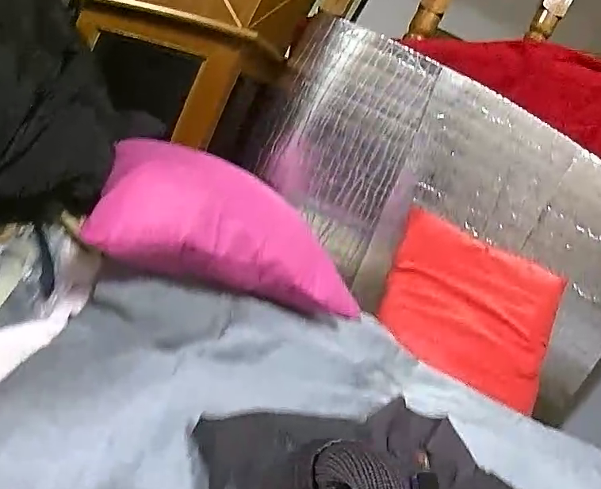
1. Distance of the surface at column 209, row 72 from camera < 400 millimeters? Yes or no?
no
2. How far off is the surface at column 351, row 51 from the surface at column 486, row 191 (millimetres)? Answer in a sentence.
Measured point to point, the surface at column 486, row 191 and the surface at column 351, row 51 are 444 millimeters apart.
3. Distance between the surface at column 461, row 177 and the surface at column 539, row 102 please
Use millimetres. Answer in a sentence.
The surface at column 539, row 102 lies at a distance from the surface at column 461, row 177 of about 264 millimeters.
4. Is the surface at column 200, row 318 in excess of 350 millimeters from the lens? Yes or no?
yes
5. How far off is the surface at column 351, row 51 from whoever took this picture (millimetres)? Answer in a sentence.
The distance between the camera and the surface at column 351, row 51 comes out to 1043 millimeters.
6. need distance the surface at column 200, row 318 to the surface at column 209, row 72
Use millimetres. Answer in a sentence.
The segment joining the surface at column 200, row 318 and the surface at column 209, row 72 has a length of 497 millimeters.
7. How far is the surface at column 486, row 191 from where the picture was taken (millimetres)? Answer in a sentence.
The distance from the camera to the surface at column 486, row 191 is 1069 millimeters.
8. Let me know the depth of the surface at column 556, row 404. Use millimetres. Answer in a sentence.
The estimated depth of the surface at column 556, row 404 from the camera is 1126 millimeters.
